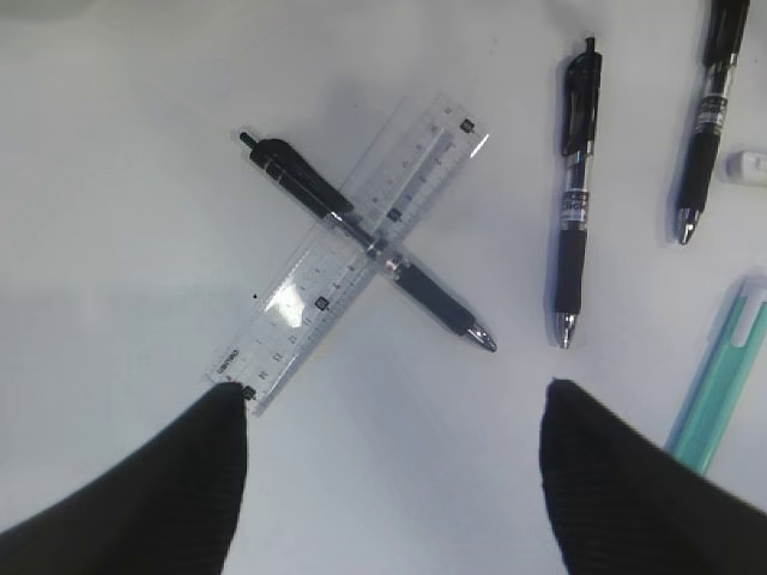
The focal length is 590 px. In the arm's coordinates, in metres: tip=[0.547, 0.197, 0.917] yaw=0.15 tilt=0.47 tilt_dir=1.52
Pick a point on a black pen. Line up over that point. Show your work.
Black pen: pixel (584, 71)
Where the gripper would land: (357, 369)
Gap right in the picture: about 0.104 m
Gap up in the picture: about 0.138 m
Picture right, in the arm's axes = (cos(yaw), sin(yaw)) = (cos(0.15), sin(0.15)) = (0.989, 0.149)
Picture up, in the arm's axes = (-sin(yaw), cos(yaw)) = (-0.149, 0.989)
Move = gap right * picture right + gap up * picture up = 0.104 * (0.989, 0.149) + 0.138 * (-0.149, 0.989) = (0.082, 0.152) m
New position = tip + move = (0.547, 0.197) + (0.082, 0.152) = (0.629, 0.349) m
Length of the move = sqrt(0.082^2 + 0.152^2) = 0.173 m
Lined up already (within 0.02 m)? 0.173 >= 0.02, so no
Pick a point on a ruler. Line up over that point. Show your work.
Ruler: pixel (416, 152)
Where the gripper would land: (357, 369)
Gap right in the picture: about 0.025 m
Gap up in the picture: about 0.096 m
Picture right, in the arm's axes = (cos(yaw), sin(yaw)) = (cos(0.15), sin(0.15)) = (0.989, 0.149)
Picture up, in the arm's axes = (-sin(yaw), cos(yaw)) = (-0.149, 0.989)
Move = gap right * picture right + gap up * picture up = 0.025 * (0.989, 0.149) + 0.096 * (-0.149, 0.989) = (0.010, 0.099) m
New position = tip + move = (0.547, 0.197) + (0.010, 0.099) = (0.557, 0.296) m
Length of the move = sqrt(0.010^2 + 0.099^2) = 0.100 m
Lined up already (within 0.02 m)? 0.100 >= 0.02, so no
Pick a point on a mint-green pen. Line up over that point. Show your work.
Mint-green pen: pixel (693, 446)
Where the gripper would land: (357, 369)
Gap right in the picture: about 0.152 m
Gap up in the picture: about -0.033 m
Picture right, in the arm's axes = (cos(yaw), sin(yaw)) = (cos(0.15), sin(0.15)) = (0.989, 0.149)
Picture up, in the arm's axes = (-sin(yaw), cos(yaw)) = (-0.149, 0.989)
Move = gap right * picture right + gap up * picture up = 0.152 * (0.989, 0.149) + (-0.033) * (-0.149, 0.989) = (0.155, -0.010) m
New position = tip + move = (0.547, 0.197) + (0.155, -0.010) = (0.702, 0.187) m
Length of the move = sqrt(0.155^2 + (-0.010)^2) = 0.155 m
Lined up already (within 0.02 m)? 0.155 >= 0.02, so no
